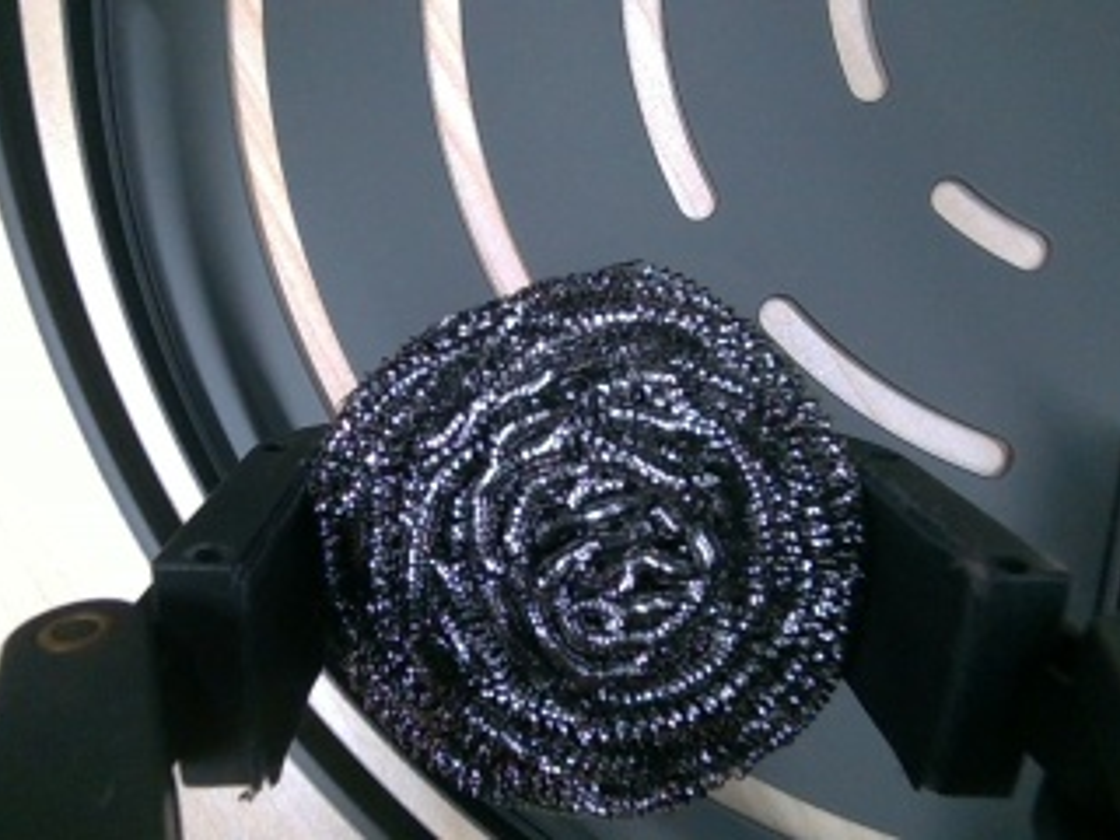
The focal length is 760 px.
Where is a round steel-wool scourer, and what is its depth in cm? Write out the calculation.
Location: (589, 481)
Edges: (326, 574), (858, 512)
Apparent size = √((858 - 326)² + (574 - 512)²) = 536 px
True size ≈ 5.6 cm
Depth = focal length × true size / apparent size = 760 × 5.6 / 536 = 7.9 cm
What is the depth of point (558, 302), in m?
0.077
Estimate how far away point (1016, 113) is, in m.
0.148
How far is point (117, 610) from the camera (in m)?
0.067
